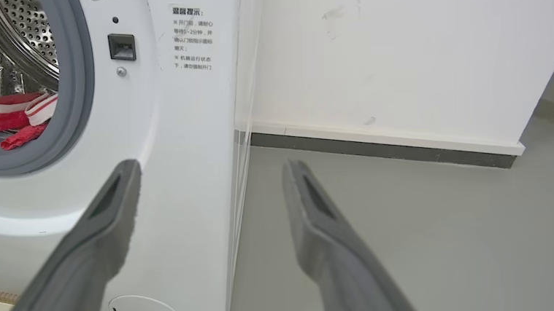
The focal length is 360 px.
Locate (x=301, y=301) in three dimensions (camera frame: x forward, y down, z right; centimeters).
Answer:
(66.4, 26.2, 4.2)

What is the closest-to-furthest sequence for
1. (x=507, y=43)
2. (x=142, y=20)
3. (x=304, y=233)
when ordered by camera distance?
(x=304, y=233) < (x=142, y=20) < (x=507, y=43)

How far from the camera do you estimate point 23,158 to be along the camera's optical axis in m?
0.355

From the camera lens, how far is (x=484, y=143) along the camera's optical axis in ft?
3.288

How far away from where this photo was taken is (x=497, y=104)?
0.946 metres

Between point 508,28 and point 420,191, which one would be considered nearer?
point 508,28

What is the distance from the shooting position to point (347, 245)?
0.084 m

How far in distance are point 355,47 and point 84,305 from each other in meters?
0.885

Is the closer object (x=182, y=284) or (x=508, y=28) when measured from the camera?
(x=182, y=284)

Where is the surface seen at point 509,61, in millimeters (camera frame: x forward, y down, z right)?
(884, -209, 506)

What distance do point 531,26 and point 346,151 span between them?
0.475m

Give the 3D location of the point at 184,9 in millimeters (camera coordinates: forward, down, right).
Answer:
(250, -107, -67)

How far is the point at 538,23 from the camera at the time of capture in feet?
2.734

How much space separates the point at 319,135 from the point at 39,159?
2.458 ft

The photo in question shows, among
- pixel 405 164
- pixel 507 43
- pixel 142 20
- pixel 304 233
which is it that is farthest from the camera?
pixel 405 164

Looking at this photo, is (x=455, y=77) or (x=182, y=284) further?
(x=455, y=77)

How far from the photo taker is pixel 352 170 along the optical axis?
0.992 metres

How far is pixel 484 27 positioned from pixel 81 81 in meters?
0.842

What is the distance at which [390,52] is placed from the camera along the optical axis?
88.0cm

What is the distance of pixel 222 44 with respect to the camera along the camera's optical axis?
10.48 inches

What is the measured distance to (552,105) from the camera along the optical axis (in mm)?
1262

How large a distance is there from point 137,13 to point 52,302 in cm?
26.3

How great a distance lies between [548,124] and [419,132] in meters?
0.562
